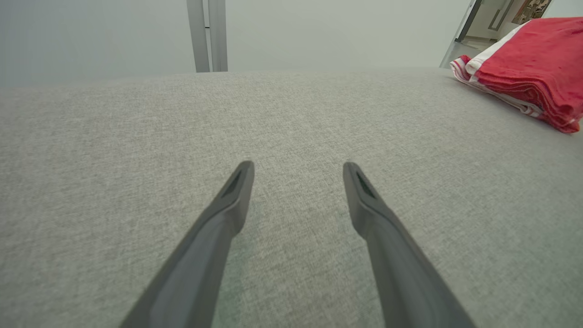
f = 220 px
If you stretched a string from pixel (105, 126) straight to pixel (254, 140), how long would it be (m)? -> About 0.107 metres.
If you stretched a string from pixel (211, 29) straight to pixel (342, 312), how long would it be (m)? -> About 0.600 metres.
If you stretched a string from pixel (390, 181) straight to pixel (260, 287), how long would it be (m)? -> About 0.104 metres.
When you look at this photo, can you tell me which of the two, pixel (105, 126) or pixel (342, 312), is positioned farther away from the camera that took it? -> Pixel (105, 126).
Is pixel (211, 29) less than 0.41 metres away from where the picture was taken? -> No.
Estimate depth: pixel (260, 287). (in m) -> About 0.090 metres.
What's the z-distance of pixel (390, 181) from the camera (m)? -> About 0.148 metres.
